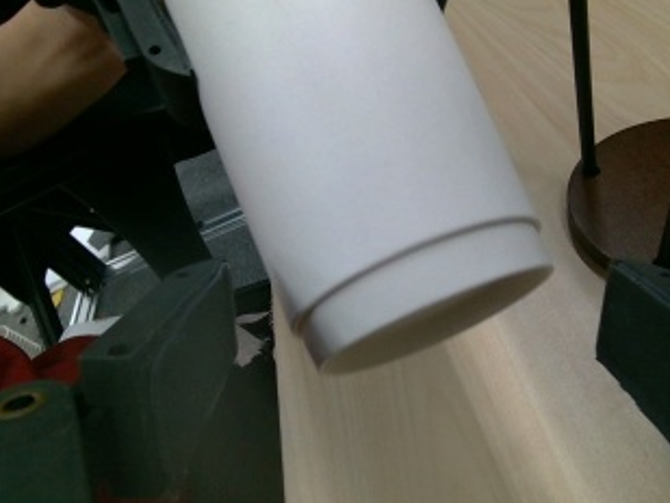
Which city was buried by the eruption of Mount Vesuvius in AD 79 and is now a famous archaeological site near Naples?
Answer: Pompeii was buried by the eruption of Vesuvius in AD 79.
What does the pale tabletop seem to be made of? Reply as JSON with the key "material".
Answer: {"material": "wood or wood laminate"}
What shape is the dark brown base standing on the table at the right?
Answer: Round and flat, like a disc
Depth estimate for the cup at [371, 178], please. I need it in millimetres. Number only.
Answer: 91
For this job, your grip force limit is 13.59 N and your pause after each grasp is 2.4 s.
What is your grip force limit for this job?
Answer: 13.59 N
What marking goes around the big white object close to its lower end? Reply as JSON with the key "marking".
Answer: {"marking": "a stepped rim line"}
